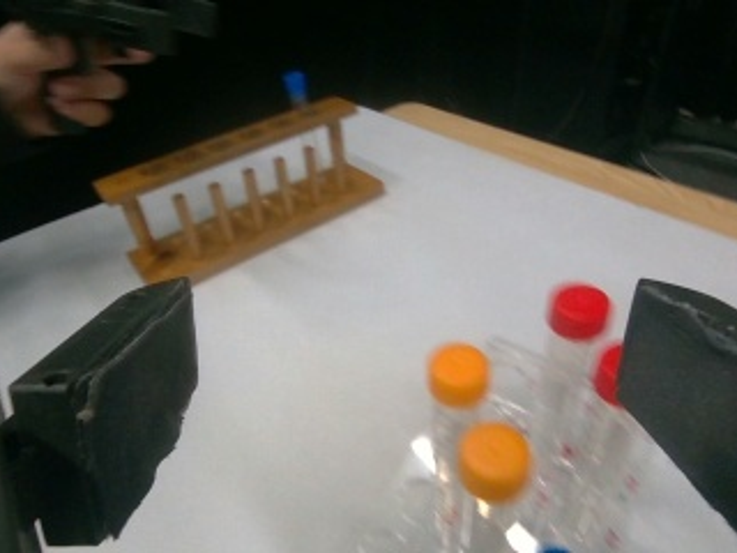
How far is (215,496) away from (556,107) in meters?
1.570

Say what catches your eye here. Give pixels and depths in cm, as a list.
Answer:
- orange-capped tubes [494,464]: 14.0 cm
- red-capped tubes [581,314]: 17.5 cm

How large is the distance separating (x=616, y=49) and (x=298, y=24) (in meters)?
0.871

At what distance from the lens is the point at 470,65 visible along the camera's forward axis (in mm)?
1560

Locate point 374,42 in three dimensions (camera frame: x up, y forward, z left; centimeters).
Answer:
(66.7, 142.4, -1.6)

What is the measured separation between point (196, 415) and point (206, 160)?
20.8cm

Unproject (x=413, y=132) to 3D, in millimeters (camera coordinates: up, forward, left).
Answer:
(178, 622, -55)

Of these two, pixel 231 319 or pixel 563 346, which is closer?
pixel 563 346

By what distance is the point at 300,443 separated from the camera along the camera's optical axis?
0.288 metres

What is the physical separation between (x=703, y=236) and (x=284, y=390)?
0.354m

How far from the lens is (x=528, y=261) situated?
40.5cm

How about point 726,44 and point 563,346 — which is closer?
point 563,346

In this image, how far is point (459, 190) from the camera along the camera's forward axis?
50.1cm

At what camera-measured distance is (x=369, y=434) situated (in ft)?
0.950

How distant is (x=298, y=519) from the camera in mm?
253

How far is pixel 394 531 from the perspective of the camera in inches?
9.65

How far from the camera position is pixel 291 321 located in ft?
1.214
